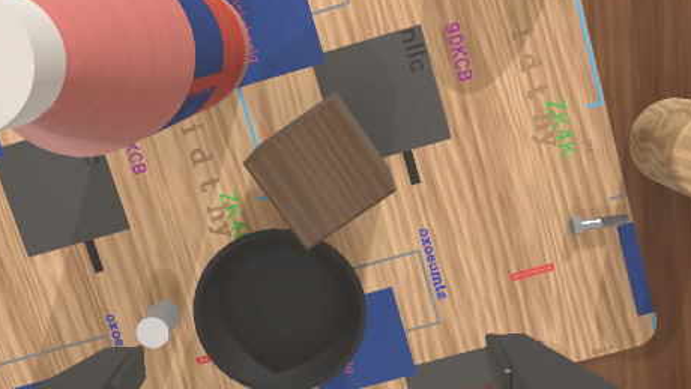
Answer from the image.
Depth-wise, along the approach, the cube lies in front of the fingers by 103 mm.
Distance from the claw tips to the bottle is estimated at 88 mm.
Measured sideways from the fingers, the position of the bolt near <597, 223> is 126 mm to the right.
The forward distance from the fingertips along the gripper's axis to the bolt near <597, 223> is 141 mm.
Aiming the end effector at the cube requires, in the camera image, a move up.
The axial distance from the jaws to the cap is 131 mm.
